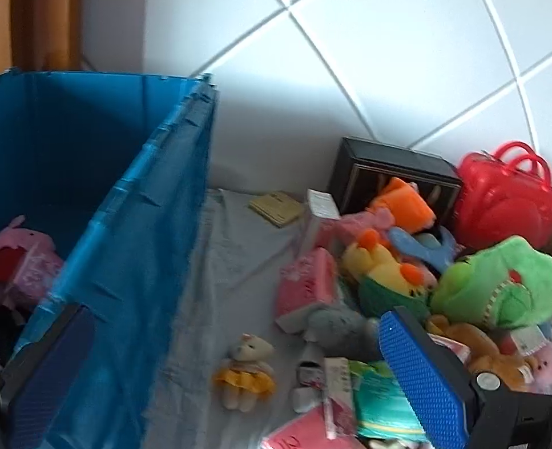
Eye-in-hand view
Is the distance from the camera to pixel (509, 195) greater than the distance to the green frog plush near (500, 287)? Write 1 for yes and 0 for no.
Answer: 1
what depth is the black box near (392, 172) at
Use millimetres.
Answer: 700mm
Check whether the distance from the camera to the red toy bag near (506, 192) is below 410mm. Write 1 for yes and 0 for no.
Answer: 0
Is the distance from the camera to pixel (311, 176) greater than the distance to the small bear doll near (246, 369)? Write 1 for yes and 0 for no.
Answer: 1
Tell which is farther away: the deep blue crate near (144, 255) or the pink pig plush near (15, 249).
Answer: the pink pig plush
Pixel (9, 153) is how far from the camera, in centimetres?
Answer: 50.6cm
